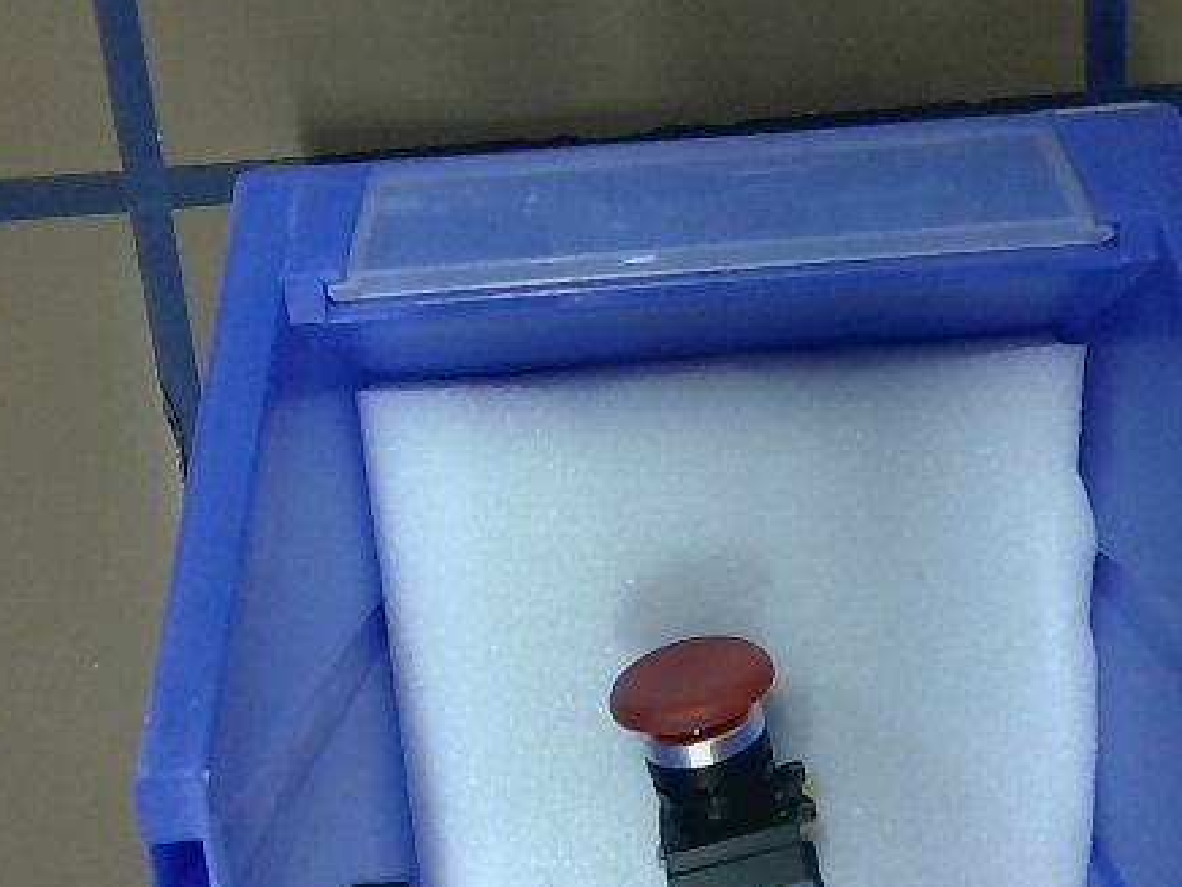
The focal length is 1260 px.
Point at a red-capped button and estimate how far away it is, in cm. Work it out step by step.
Position in the image: (695, 687)
Endpoints: (614, 712), (770, 665)
Size in the image = sqrt((770 - 614)^2 + (712 - 665)^2) = 163 px
Physical size: about 3.6 cm
Distance from the camera = focal length * physical size / size in the image = 1260 * 3.6 / 163 = 27.8 cm
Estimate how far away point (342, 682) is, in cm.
27.0
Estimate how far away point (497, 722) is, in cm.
30.8
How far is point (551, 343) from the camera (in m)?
0.275
